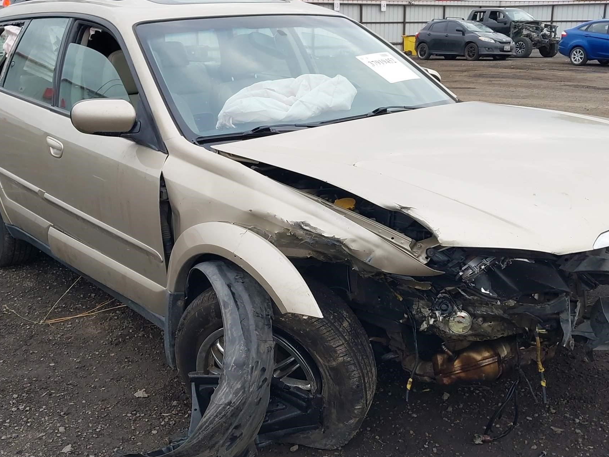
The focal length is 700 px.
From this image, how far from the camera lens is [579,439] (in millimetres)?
2888

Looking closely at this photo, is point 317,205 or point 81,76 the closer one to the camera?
point 317,205

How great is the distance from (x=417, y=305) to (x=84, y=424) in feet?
5.36

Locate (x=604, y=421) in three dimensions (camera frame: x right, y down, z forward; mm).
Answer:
(1300, 833, 3002)

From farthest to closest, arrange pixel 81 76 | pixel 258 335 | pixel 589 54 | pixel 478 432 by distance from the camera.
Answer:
pixel 589 54, pixel 81 76, pixel 478 432, pixel 258 335

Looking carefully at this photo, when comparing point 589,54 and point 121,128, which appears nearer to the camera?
point 121,128

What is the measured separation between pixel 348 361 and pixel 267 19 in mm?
2024

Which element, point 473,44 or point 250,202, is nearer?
point 250,202

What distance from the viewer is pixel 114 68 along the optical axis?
11.3 ft

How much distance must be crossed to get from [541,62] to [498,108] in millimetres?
21509

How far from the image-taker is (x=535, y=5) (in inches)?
1263

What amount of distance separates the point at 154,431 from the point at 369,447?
0.93 metres

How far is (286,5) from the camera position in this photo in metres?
4.03

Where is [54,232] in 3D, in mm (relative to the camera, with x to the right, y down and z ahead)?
(-1395, 20, 3941)

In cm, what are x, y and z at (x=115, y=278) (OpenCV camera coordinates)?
(-94, 25, 350)

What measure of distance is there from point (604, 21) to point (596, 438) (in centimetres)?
2104

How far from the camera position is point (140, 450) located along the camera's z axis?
2.92 meters

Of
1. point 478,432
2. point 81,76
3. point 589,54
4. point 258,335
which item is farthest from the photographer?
point 589,54

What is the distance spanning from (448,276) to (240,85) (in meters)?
1.51

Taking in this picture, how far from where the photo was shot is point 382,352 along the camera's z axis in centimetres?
286

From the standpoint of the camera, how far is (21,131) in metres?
4.05

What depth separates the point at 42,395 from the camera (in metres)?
3.38

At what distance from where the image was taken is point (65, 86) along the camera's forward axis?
3768 millimetres
